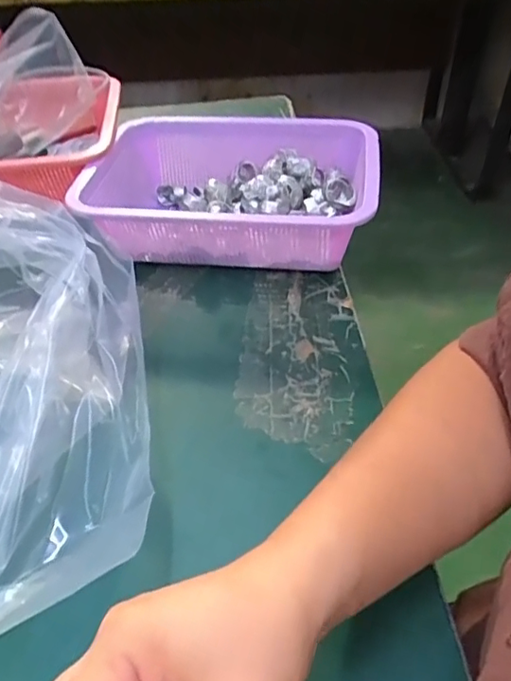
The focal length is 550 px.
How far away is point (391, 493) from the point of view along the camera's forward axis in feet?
0.836

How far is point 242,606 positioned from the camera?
19.7 cm

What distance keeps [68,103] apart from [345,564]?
0.558 meters

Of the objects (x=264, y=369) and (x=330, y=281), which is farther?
(x=330, y=281)

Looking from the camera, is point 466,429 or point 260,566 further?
point 466,429

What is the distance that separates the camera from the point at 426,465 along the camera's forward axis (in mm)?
271

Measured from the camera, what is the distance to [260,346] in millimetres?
432

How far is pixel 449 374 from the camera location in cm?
31.6

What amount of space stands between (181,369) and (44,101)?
35.8 cm

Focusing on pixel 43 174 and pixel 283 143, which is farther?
pixel 283 143

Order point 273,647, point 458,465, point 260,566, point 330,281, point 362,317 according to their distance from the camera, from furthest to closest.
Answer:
point 362,317
point 330,281
point 458,465
point 260,566
point 273,647

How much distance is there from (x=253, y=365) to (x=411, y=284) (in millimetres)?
1283

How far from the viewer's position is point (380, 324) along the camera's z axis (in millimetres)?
1493

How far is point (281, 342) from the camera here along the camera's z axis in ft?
1.418

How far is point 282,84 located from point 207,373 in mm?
1863

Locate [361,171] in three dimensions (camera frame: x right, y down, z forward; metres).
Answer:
(0.090, -0.144, 0.466)

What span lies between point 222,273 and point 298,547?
1.031 ft

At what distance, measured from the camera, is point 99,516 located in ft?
1.043

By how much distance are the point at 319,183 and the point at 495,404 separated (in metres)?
0.294

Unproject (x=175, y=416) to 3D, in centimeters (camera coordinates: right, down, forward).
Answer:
(-5.6, 5.4, 38.5)

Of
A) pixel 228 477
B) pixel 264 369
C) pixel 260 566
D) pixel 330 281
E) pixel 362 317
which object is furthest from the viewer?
pixel 362 317

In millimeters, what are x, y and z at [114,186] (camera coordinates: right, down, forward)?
(-135, -146, 520)

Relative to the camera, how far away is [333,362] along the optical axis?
1.369 feet
